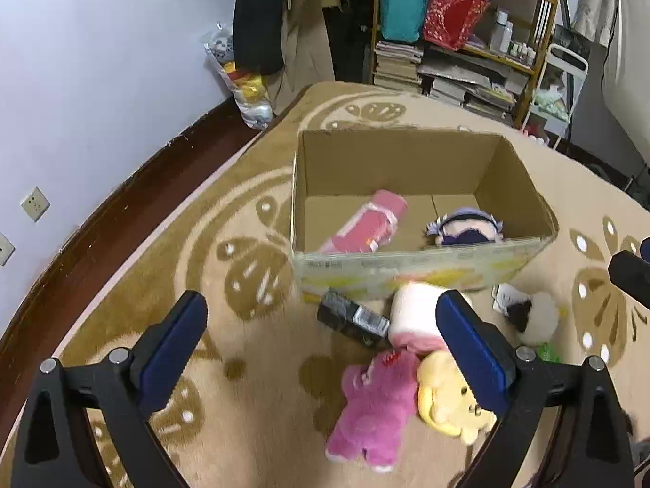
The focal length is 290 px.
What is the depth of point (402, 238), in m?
0.33
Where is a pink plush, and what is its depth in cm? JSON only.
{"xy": [373, 413], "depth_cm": 18.5}
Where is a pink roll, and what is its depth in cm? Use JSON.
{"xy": [364, 224], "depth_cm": 31.8}
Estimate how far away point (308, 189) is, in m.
0.36
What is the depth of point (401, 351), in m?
0.21
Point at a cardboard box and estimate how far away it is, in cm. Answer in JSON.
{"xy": [420, 276], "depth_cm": 24.2}
